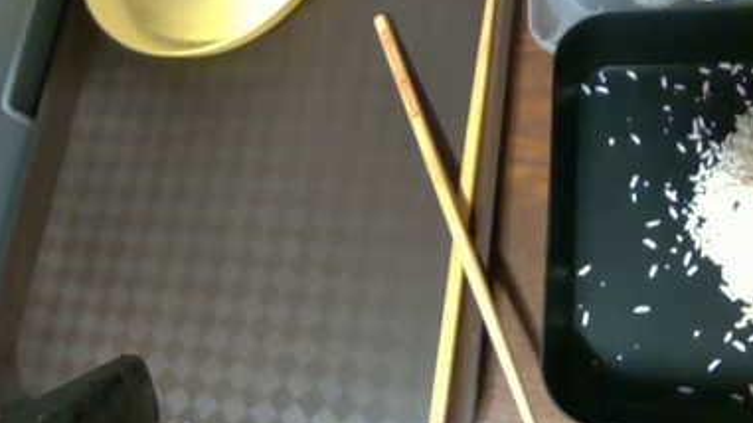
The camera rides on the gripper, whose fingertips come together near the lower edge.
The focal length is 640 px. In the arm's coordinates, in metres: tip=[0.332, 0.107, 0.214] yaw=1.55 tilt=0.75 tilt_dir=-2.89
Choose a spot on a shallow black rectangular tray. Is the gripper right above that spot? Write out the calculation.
Shallow black rectangular tray: at (629, 360)
Going straight down, the gripper lands at: (580, 390)
Gap right in the image ~ 0.023 m
Gap up in the image ~ 0.013 m
Image right, in the arm's axes = (cos(yaw), sin(yaw)) = (cos(1.55), sin(1.55)) = (0.021, 1.000)
Image up, in the arm's axes = (-sin(yaw), cos(yaw)) = (-1.000, 0.021)
Move = gap right * image right + gap up * image up = 0.023 * (0.021, 1.000) + 0.013 * (-1.000, 0.021) = (-0.013, 0.023) m
Target = tip + move = (0.332, 0.107) + (-0.013, 0.023) = (0.319, 0.130) m
Length of the move = sqrt((-0.013)**2 + 0.023**2) = 0.026 m
Lined up (within 0.02 m)? 0.026 >= 0.02, so no
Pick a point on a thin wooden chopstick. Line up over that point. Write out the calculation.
Thin wooden chopstick: at (443, 192)
Going straight down, the gripper lands at: (580, 390)
Gap right in the image ~ -0.064 m
Gap up in the image ~ 0.097 m
Image right, in the arm's axes = (cos(yaw), sin(yaw)) = (cos(1.55), sin(1.55)) = (0.021, 1.000)
Image up, in the arm's axes = (-sin(yaw), cos(yaw)) = (-1.000, 0.021)
Move = gap right * image right + gap up * image up = -0.064 * (0.021, 1.000) + 0.097 * (-1.000, 0.021) = (-0.098, -0.062) m
Target = tip + move = (0.332, 0.107) + (-0.098, -0.062) = (0.234, 0.045) m
Length of the move = sqrt((-0.098)**2 + (-0.062)**2) = 0.116 m
Lined up already (within 0.02 m)? 0.116 >= 0.02, so no
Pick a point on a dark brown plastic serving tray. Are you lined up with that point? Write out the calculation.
Dark brown plastic serving tray: at (228, 244)
Going straight down, the gripper lands at: (580, 390)
Gap right in the image ~ -0.194 m
Gap up in the image ~ 0.077 m
Image right, in the arm's axes = (cos(yaw), sin(yaw)) = (cos(1.55), sin(1.55)) = (0.021, 1.000)
Image up, in the arm's axes = (-sin(yaw), cos(yaw)) = (-1.000, 0.021)
Move = gap right * image right + gap up * image up = -0.194 * (0.021, 1.000) + 0.077 * (-1.000, 0.021) = (-0.081, -0.192) m
Target = tip + move = (0.332, 0.107) + (-0.081, -0.192) = (0.251, -0.085) m
Length of the move = sqrt((-0.081)**2 + (-0.192)**2) = 0.208 m
Lined up (within 0.02 m)? 0.208 >= 0.02, so no
